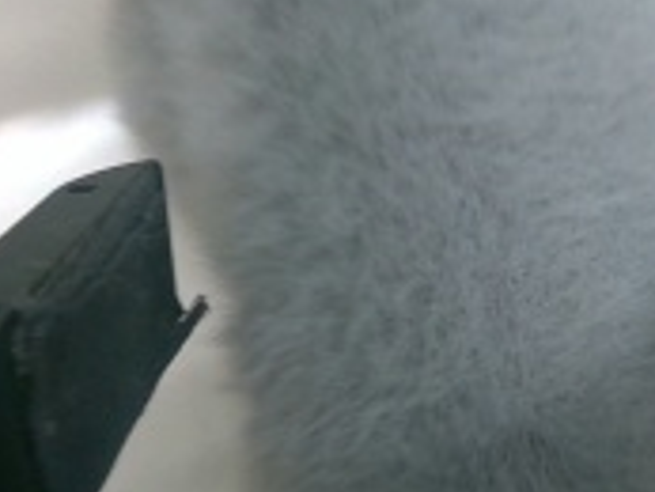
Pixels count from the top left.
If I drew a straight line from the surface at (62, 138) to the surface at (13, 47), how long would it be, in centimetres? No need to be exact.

Around 2 cm.

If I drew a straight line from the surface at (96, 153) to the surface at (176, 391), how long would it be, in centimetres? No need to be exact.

Around 4 cm.

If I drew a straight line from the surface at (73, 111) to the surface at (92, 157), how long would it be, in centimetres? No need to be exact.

Around 1 cm.

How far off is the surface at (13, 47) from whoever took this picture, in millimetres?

Around 149 mm.

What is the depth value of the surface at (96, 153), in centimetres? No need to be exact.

Around 15 cm.

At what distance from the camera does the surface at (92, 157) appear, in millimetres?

Around 147 mm.

